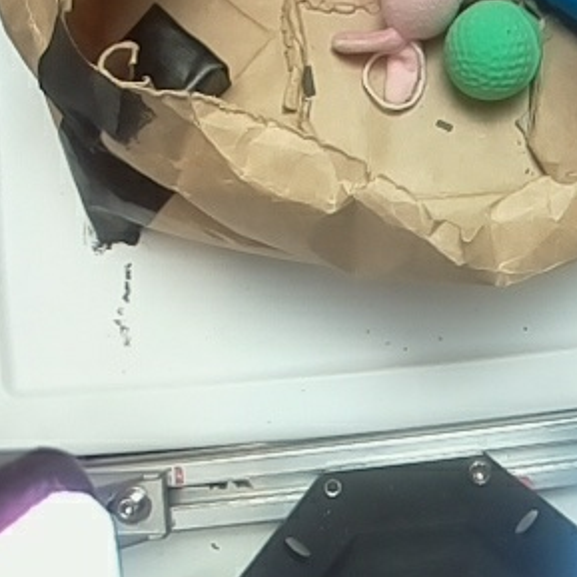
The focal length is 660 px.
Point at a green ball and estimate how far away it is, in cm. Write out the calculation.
Location: (494, 36)
Endpoints: (492, 0), (492, 98)
Apparent span = 98 - 0 = 98 px
Actual span: about 3.9 cm
Distance = focal length * actual span / apparent span = 660 * 3.9 / 98 = 26.3 cm
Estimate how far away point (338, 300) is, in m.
0.29
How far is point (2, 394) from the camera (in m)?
0.29
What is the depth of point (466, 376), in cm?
28.9
